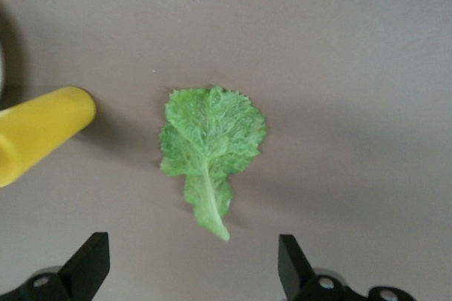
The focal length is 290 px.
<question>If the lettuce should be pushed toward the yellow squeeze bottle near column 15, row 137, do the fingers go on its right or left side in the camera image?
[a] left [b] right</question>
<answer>b</answer>
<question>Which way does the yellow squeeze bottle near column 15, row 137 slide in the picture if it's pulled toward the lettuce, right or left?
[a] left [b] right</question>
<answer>b</answer>
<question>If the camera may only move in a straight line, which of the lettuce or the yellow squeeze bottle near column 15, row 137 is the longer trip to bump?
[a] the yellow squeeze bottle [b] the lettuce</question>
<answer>b</answer>
